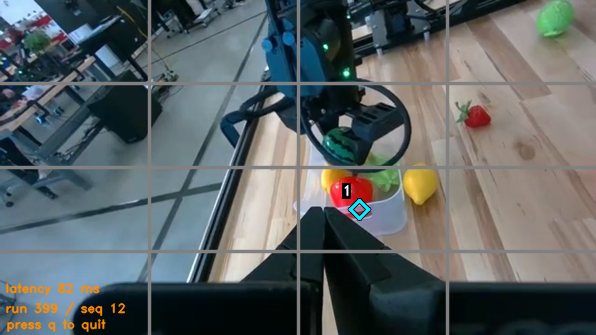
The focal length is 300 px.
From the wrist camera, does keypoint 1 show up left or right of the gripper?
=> Right
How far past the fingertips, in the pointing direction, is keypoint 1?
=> 22.9 centimetres
